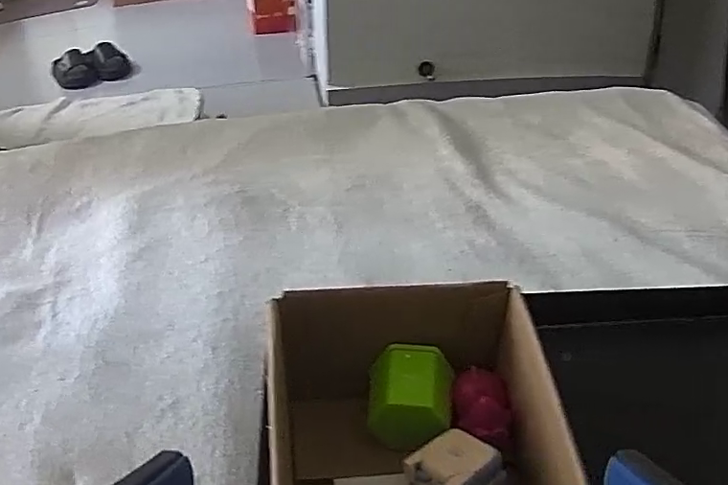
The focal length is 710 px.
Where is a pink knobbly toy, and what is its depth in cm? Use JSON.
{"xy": [485, 402], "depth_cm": 40.2}
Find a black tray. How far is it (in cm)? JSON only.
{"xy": [698, 361], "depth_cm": 49.1}
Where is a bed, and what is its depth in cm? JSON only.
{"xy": [47, 265], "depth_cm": 59.2}
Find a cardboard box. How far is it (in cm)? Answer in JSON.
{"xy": [579, 476], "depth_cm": 31.9}
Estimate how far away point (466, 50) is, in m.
1.694
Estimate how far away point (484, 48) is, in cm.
169.7
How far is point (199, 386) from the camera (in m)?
0.475
